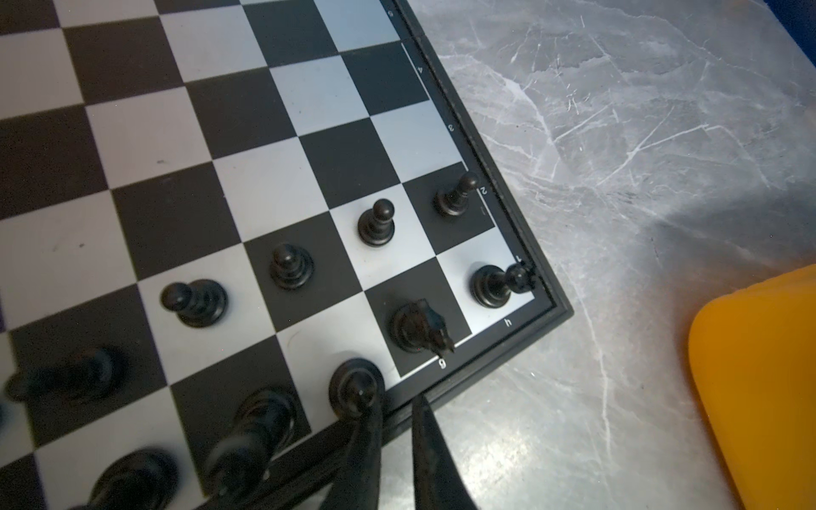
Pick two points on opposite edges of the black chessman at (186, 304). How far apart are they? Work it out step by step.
True size ≈ 2.1 cm
Opposite edges: (164, 307), (227, 300)
Size in the image = √((227 - 164)² + (307 - 300)²) = 63 px
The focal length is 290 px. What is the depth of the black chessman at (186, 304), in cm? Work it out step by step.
Depth = focal length · true size / size in the image = 290 · 2.1 / 63 = 9.7 cm
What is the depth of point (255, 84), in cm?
13.1
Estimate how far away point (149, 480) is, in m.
0.08
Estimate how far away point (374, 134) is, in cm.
13.8
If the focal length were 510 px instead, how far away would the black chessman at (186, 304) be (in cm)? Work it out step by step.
Depth = focal length · true size / size in the image = 510 · 2.1 / 63 = 17.0 cm
